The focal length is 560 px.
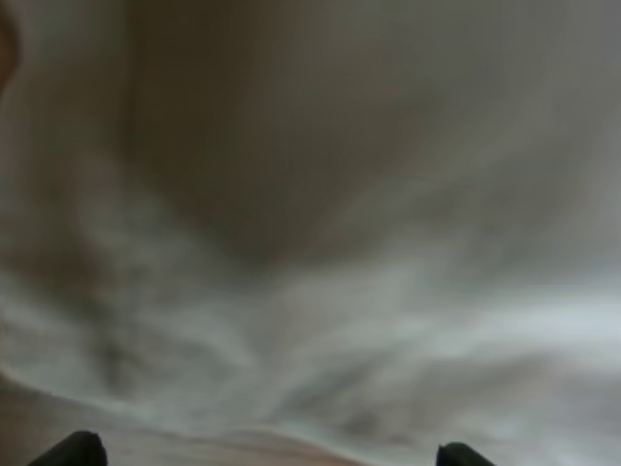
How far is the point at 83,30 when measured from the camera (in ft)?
0.319

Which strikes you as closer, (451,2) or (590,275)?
(451,2)

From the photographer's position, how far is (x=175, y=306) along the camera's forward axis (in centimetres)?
12.3

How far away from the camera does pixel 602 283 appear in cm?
13.0

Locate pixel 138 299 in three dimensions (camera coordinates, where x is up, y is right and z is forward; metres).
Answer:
(-0.015, -0.038, 0.121)

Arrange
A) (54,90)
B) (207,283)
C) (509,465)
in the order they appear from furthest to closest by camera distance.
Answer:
1. (509,465)
2. (207,283)
3. (54,90)

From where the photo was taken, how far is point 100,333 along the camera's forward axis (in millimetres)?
124

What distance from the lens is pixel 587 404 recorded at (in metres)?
0.146

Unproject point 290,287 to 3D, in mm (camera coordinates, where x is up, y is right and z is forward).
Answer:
(-12, -5, 123)

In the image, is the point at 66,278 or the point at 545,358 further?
the point at 545,358

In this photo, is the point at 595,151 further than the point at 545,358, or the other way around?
the point at 545,358

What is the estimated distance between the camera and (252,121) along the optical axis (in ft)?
0.351

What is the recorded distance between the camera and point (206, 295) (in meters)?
0.122

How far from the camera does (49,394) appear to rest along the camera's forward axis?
5.15 inches

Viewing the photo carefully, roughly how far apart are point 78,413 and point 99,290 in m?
0.037

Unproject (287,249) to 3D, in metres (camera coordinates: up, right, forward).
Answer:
(-0.004, -0.005, 0.119)

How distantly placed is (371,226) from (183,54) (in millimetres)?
50

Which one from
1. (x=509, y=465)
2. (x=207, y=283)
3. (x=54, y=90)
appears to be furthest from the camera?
(x=509, y=465)

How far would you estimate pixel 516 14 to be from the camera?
103mm

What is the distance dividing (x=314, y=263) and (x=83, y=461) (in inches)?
2.36

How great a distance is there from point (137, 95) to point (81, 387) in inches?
2.85

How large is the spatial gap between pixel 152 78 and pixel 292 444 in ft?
0.317

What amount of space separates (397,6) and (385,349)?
0.244ft
